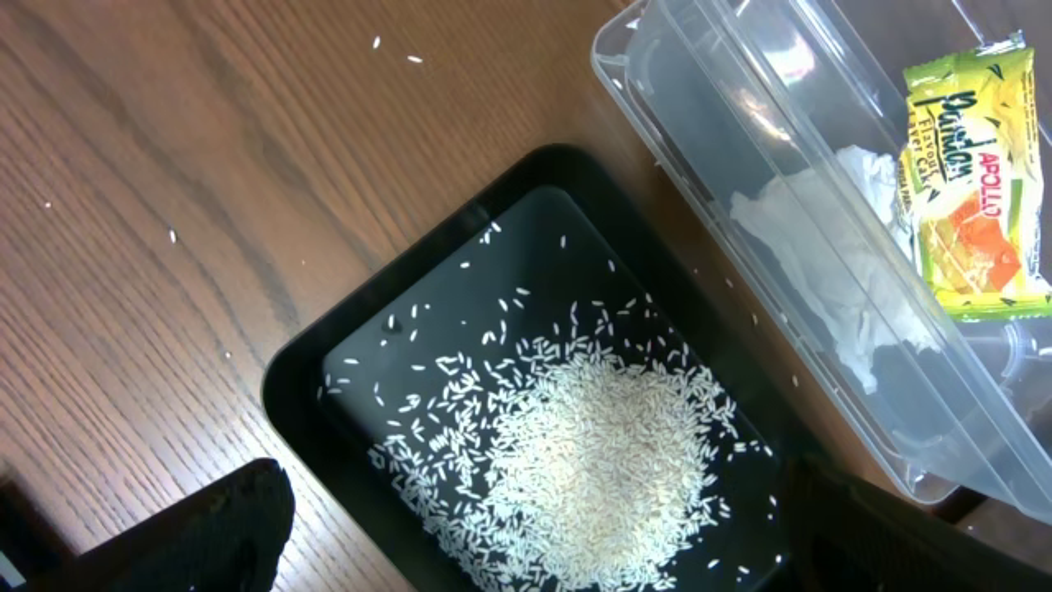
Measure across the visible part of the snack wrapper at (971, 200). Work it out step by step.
Real size ≈ 13.0 cm
Endpoints: (960, 54), (980, 318)
Size in pixels = √((980 - 960)² + (318 - 54)²) = 265 px
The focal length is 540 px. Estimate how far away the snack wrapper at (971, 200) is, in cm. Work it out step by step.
Depth = focal length × real size / size in pixels = 540 × 13.0 / 265 = 26.5 cm
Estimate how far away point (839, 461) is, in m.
0.31
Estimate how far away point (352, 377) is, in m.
0.27
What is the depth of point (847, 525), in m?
0.08
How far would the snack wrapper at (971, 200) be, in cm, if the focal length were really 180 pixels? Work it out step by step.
Depth = focal length × real size / size in pixels = 180 × 13.0 / 265 = 8.8 cm
